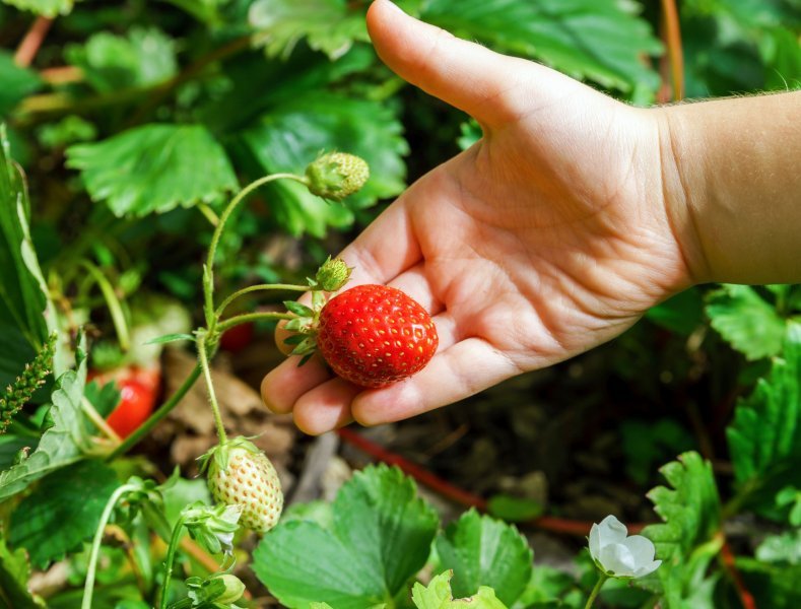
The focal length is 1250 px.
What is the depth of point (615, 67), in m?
0.451
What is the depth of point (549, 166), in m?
0.351
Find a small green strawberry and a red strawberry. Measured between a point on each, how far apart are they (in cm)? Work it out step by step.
Small green strawberry: pixel (245, 482), depth ≈ 31.3 cm
Red strawberry: pixel (376, 335), depth ≈ 32.2 cm
Gap across the image ≈ 4.9 cm
Depth gap = 32.2 − 31.3 = 0.9 cm
Straight-line distance = √(gap across the image² + depth gap²) = √(4.9² + 0.9²) = 5.0 cm
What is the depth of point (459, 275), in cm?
37.3
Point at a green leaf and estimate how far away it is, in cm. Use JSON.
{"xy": [350, 546], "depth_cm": 35.4}
